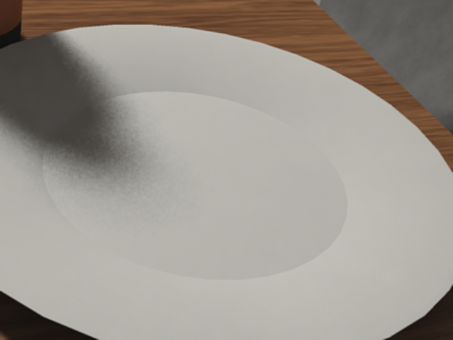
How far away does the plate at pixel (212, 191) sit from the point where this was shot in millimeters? Relative to the camera, the plate at pixel (212, 191) sits at a depth of 349 millimetres.
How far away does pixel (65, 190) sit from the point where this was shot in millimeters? Relative to the camera, pixel (65, 190) sits at a depth of 332 millimetres.
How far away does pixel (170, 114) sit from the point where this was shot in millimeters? Relative to the camera, pixel (170, 114) sits at a depth of 393 millimetres.
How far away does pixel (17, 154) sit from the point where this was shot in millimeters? Relative to the camera, pixel (17, 154) sits at a depth of 340 millimetres.
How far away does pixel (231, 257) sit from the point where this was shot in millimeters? Relative to the camera, pixel (231, 257) sits at a depth of 317 millimetres.
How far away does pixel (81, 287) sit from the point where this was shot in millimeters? Relative to the camera, pixel (81, 287) sits at a depth of 279 millimetres.
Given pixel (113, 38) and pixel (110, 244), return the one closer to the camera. Measured from the camera, the closer of pixel (113, 38) and pixel (110, 244) is pixel (110, 244).
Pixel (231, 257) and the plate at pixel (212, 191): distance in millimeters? The distance of pixel (231, 257) from the plate at pixel (212, 191) is about 41 millimetres.
